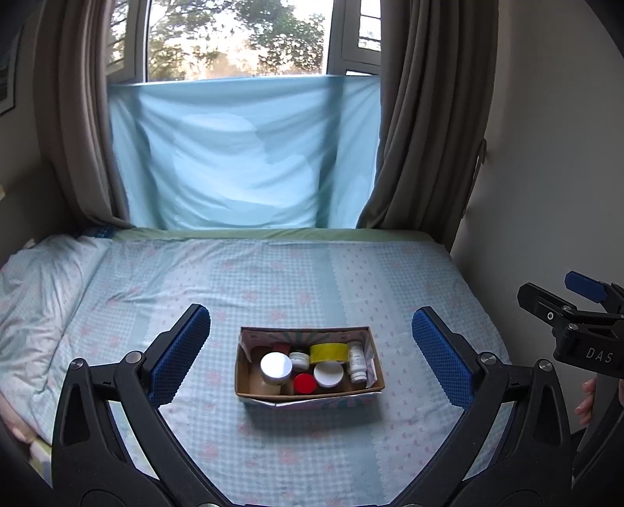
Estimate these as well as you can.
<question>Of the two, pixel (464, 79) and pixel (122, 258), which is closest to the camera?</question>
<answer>pixel (464, 79)</answer>
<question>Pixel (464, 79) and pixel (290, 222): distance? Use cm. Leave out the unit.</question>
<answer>107.3</answer>
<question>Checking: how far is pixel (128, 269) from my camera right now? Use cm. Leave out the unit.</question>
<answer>71.9</answer>
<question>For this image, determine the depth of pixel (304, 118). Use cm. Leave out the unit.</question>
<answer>91.6</answer>
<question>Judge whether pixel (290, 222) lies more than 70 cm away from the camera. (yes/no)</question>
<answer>yes</answer>
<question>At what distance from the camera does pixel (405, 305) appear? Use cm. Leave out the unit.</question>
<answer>70.9</answer>
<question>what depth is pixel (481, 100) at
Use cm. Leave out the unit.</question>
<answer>67.1</answer>
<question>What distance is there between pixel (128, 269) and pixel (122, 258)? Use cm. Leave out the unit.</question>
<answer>8.6</answer>
